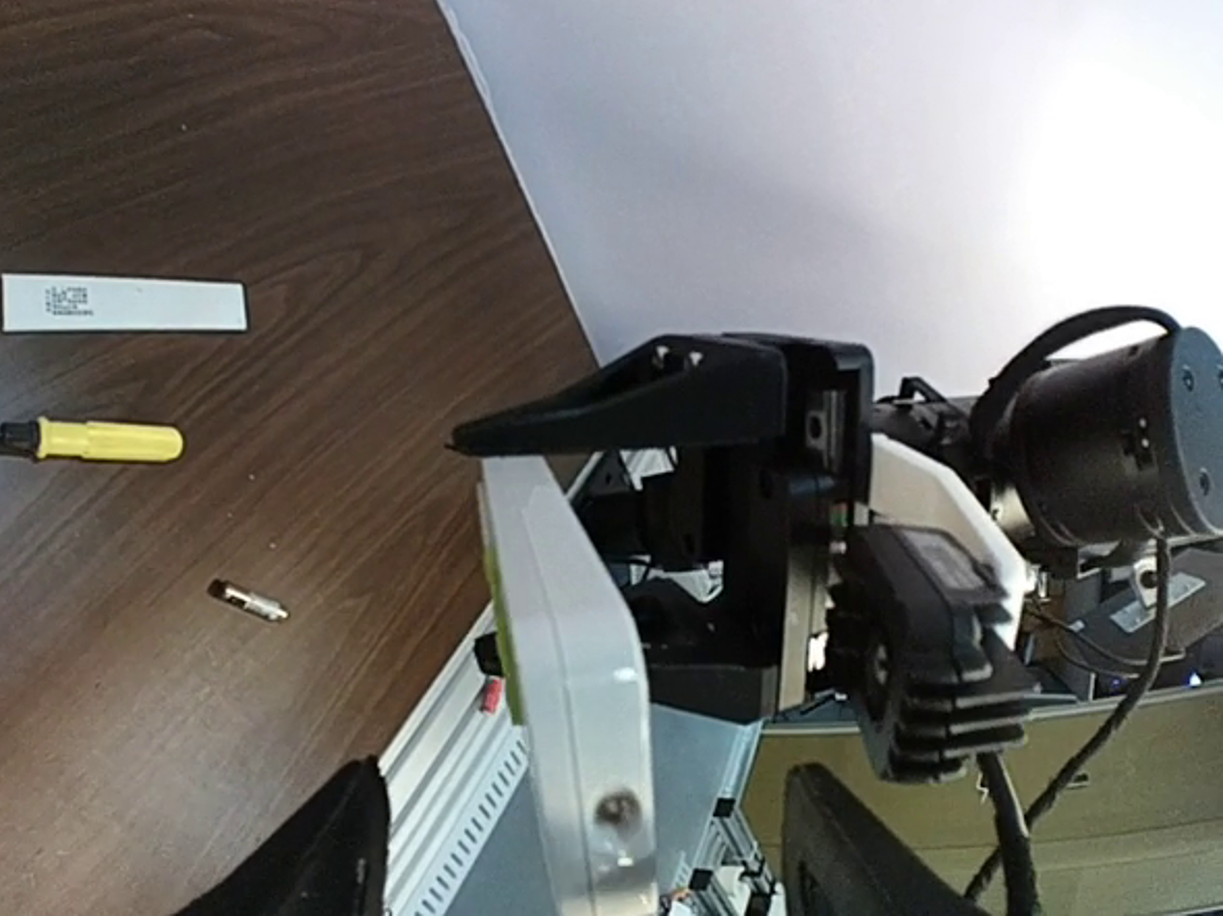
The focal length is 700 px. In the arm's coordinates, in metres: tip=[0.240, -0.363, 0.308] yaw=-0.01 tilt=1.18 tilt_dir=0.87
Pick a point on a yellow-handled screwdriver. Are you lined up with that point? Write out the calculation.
Yellow-handled screwdriver: at (88, 440)
Going straight down, the gripper lands at: (585, 800)
Offset right in the picture ≈ -0.002 m
Offset up in the picture ≈ 0.114 m
Picture right, in the arm's axes = (cos(yaw), sin(yaw)) = (cos(-0.01), sin(-0.01)) = (1.000, -0.010)
Picture up, in the arm's axes = (-sin(yaw), cos(yaw)) = (0.010, 1.000)
Move = offset right × picture right + offset up × picture up = -0.002 × (1.000, -0.010) + 0.114 × (0.010, 1.000) = (-0.001, 0.114) m
New position = tip + move = (0.240, -0.363) + (-0.001, 0.114) = (0.239, -0.249) m
Distance to move = √((-0.001)² + 0.114²) = 0.114 m
Lined up (within 0.02 m)? 0.114 ≥ 0.02, so no
